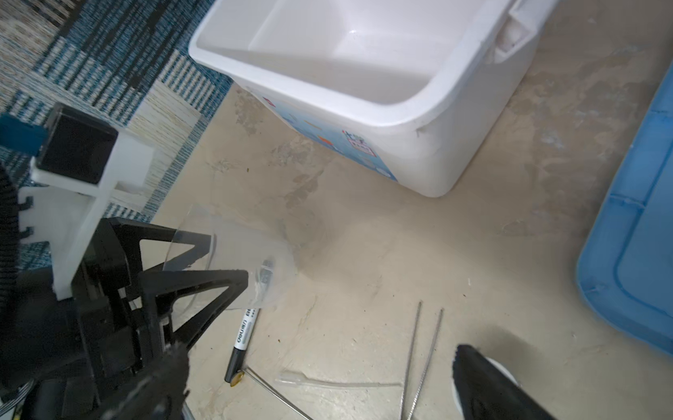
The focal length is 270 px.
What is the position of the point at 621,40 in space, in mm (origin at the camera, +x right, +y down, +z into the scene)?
(270, -151, 275)

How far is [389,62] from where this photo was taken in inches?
15.10

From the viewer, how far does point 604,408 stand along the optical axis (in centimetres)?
20.2

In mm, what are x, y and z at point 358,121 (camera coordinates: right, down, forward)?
(12, -48, 159)

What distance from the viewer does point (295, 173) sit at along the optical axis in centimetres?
40.6

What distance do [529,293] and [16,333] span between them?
0.343 metres

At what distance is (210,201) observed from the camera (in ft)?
1.573

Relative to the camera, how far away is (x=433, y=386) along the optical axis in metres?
0.247

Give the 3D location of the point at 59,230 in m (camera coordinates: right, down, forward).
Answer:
(-0.152, 0.010, 0.140)

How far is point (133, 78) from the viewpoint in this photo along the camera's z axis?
0.505 meters

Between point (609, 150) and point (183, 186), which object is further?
point (183, 186)

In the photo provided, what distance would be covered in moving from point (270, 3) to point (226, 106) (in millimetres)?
253

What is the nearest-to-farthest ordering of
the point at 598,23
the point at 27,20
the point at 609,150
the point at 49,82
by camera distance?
the point at 609,150, the point at 598,23, the point at 27,20, the point at 49,82

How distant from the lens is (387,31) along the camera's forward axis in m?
0.395

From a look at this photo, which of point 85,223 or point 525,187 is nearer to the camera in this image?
point 85,223

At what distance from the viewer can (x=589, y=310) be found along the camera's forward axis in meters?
0.221

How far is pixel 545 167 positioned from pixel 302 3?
1.150 ft

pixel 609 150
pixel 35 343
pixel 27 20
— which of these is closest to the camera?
pixel 35 343

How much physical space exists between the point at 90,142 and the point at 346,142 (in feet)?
0.661

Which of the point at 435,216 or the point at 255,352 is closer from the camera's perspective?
the point at 435,216

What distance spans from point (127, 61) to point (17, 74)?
154 millimetres

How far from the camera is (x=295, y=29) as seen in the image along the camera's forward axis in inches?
15.10

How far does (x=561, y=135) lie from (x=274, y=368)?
0.377 metres
